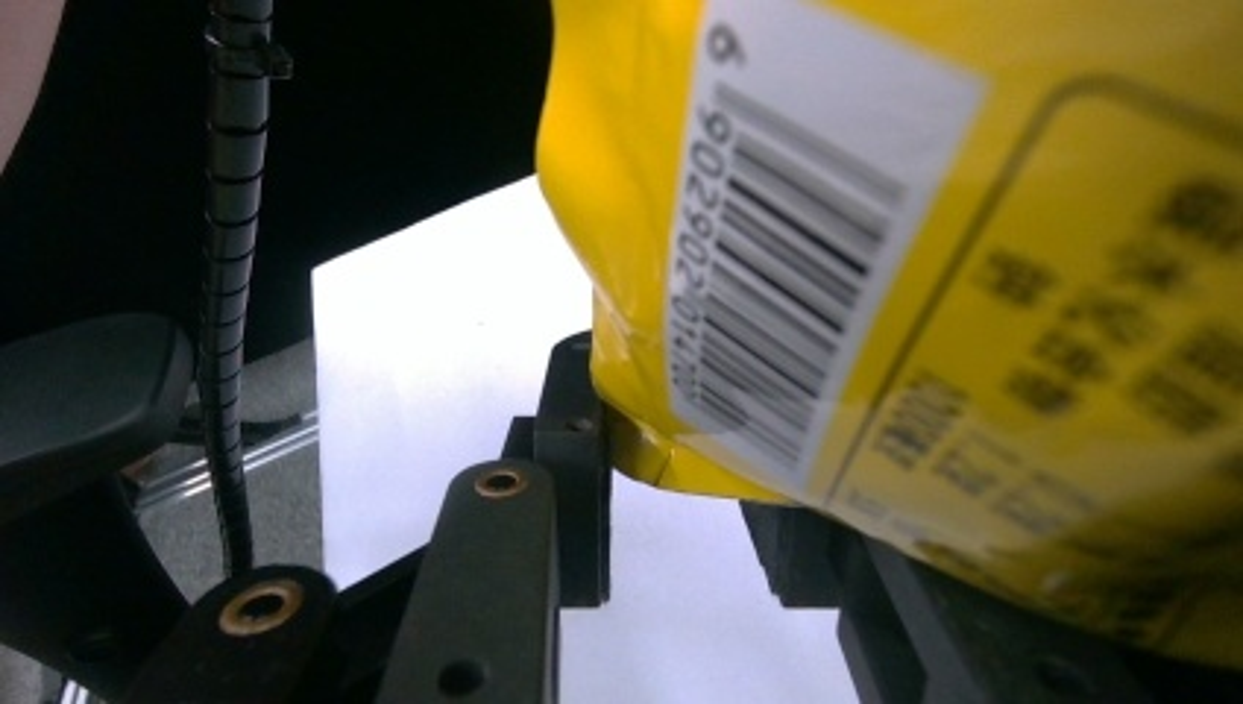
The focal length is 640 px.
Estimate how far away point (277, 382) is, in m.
1.331
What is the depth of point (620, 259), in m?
0.077
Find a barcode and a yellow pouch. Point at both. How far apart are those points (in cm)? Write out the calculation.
Barcode: pixel (810, 198), depth ≈ 4.7 cm
Yellow pouch: pixel (895, 198), depth ≈ 5.2 cm
Offset in the image plane ≈ 0.9 cm
Depth offset = 5.2 − 4.7 = 0.5 cm
Total distance = √(offset in the image plane² + depth offset²) = √(0.9² + 0.5²) = 1.0 cm
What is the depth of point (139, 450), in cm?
21.6
